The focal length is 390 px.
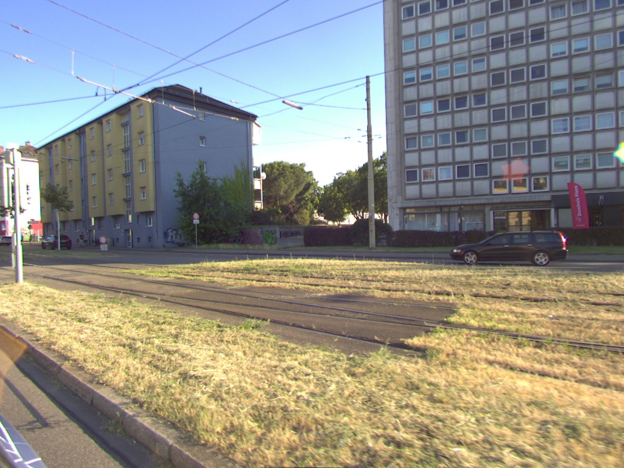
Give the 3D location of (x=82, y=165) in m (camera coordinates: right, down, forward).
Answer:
(-30.49, -8.81, 51.55)

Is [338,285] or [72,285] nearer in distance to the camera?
[338,285]

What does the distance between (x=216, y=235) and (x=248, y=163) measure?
13627 millimetres

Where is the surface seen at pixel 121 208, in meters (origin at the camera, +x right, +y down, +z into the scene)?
(-21.78, -2.80, 44.39)

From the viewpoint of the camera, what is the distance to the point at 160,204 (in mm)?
39132

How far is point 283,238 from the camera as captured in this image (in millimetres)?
37776

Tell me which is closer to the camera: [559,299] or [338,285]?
[559,299]

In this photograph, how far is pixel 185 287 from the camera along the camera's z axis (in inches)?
409

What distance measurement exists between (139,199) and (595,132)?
41488 millimetres

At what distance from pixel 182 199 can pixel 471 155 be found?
26952 millimetres

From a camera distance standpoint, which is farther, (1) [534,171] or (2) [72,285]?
(1) [534,171]

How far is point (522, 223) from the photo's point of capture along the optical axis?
31.7 meters

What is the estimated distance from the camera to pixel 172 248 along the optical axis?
3786cm

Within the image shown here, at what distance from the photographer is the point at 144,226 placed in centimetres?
4124

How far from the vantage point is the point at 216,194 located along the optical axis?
3628 cm

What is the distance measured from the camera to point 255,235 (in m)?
39.5

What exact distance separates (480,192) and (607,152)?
9.23 m

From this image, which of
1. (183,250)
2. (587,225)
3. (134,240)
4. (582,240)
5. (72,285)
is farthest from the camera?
(134,240)

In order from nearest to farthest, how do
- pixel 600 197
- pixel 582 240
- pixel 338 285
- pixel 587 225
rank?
pixel 338 285, pixel 582 240, pixel 587 225, pixel 600 197

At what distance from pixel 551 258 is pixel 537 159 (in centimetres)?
1842

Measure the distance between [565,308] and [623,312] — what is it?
82cm

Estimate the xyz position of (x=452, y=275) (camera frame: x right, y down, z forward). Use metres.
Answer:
(4.02, 1.15, 11.22)

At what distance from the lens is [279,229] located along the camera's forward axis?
124ft
